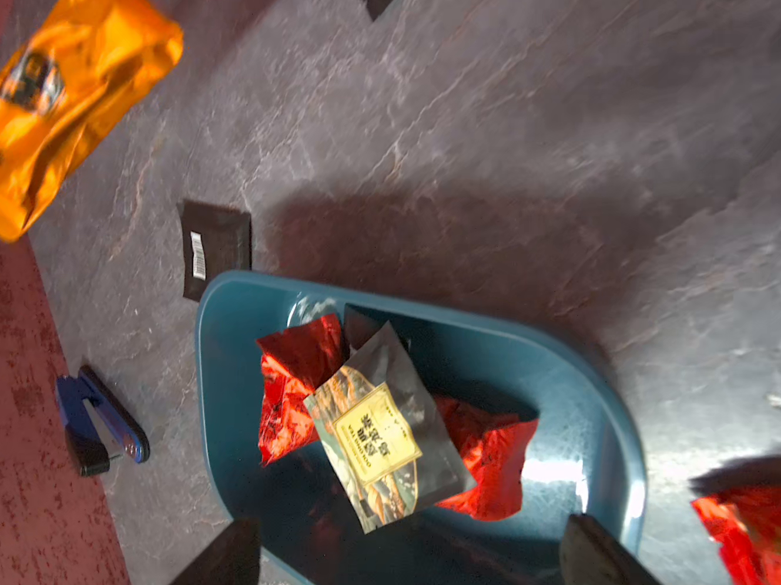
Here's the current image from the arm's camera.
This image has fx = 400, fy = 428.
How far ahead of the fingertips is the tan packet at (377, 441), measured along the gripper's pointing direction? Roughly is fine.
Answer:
Looks like 0.09 meters.
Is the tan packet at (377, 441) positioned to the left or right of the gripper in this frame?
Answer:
Left.
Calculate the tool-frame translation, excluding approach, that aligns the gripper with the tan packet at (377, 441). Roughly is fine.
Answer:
It's 0.02 meters to the left and 0.05 meters down in the gripper's frame.
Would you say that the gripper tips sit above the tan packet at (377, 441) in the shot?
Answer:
No.
